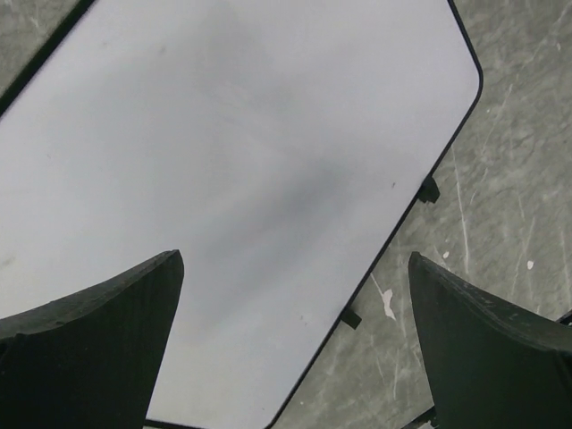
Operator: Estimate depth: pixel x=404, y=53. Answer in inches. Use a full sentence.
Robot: Seen from the camera, pixel x=404, y=53 lies at a depth of 12.0 in.
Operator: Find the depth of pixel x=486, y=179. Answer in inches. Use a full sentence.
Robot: Along the camera's viewing axis, pixel x=486, y=179 is 16.5 in out.
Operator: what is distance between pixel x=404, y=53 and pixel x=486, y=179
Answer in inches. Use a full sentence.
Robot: Measured point to point, pixel x=404, y=53 and pixel x=486, y=179 are 7.7 in apart.
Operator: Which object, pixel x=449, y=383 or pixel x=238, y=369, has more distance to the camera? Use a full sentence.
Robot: Of pixel x=449, y=383 and pixel x=238, y=369, the one sitting further away is pixel x=238, y=369.
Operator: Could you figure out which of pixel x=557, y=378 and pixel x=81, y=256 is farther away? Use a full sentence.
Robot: In this photo, of pixel x=557, y=378 and pixel x=81, y=256, the more distant one is pixel x=81, y=256.
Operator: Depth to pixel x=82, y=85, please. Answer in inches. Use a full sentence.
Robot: Seen from the camera, pixel x=82, y=85 lies at a depth of 7.9 in.
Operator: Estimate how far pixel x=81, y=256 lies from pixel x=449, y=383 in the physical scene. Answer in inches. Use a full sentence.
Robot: Going straight from pixel x=449, y=383 to pixel x=81, y=256 covers 7.9 in.
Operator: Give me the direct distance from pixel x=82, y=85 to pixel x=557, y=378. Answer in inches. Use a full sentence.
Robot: Pixel x=557, y=378 lies at a distance from pixel x=82, y=85 of about 8.8 in.
